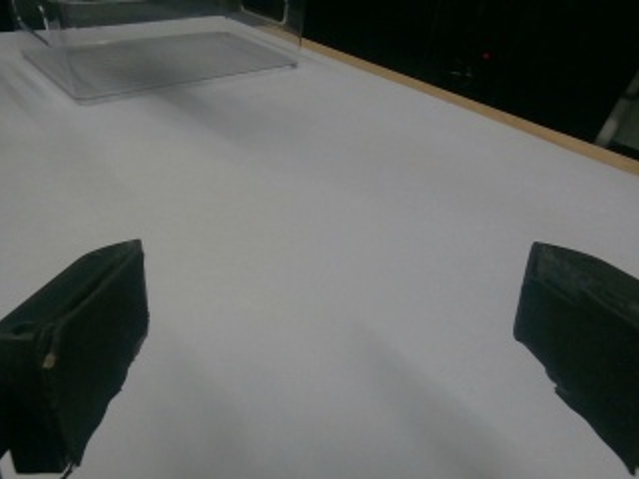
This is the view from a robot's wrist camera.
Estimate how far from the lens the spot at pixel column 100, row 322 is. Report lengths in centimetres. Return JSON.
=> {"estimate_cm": 6.8}
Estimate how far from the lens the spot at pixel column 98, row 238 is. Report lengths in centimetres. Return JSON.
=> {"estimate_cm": 22.3}
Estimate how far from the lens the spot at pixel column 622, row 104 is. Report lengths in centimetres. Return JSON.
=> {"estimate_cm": 130.2}
